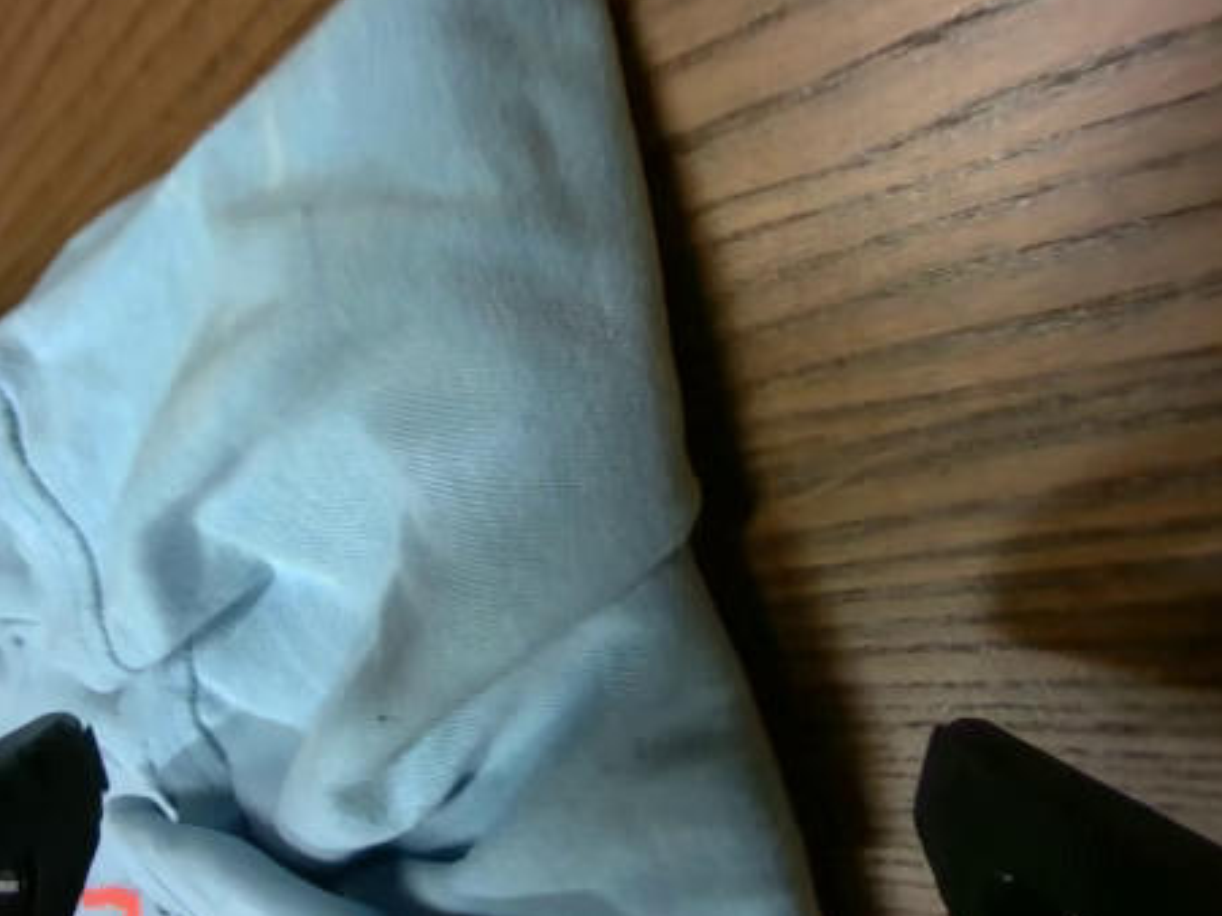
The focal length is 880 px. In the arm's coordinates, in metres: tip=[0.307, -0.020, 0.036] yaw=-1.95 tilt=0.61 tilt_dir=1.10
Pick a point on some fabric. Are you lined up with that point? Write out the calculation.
Fabric: at (256, 508)
Going straight down, the gripper lands at: (603, 667)
Error right in the picture ≈ -0.063 m
Error up in the picture ≈ 0.005 m
Picture right, in the arm's axes = (cos(yaw), sin(yaw)) = (cos(-1.95), sin(-1.95)) = (-0.370, -0.929)
Picture up, in the arm's axes = (-sin(yaw), cos(yaw)) = (0.929, -0.370)
Move = error right × picture right + error up × picture up = -0.063 × (-0.370, -0.929) + 0.005 × (0.929, -0.370) = (0.028, 0.057) m
New position = tip + move = (0.307, -0.020) + (0.028, 0.057) = (0.335, 0.037) m
Distance to move = √(0.028² + 0.057²) = 0.064 m
Lined up (within 0.02 m)? 0.064 ≥ 0.02, so no
